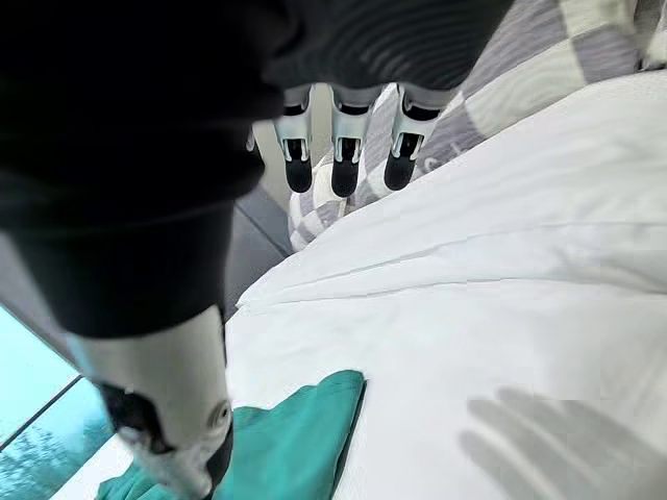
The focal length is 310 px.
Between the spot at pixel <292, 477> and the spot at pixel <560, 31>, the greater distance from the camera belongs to the spot at pixel <560, 31>.
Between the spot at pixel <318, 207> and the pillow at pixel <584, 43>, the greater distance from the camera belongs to the spot at pixel <318, 207>.
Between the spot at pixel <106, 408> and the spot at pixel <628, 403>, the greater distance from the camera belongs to the spot at pixel <628, 403>.
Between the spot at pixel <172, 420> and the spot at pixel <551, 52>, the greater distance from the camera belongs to the spot at pixel <551, 52>.
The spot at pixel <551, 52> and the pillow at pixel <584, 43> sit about 0.037 meters from each other.
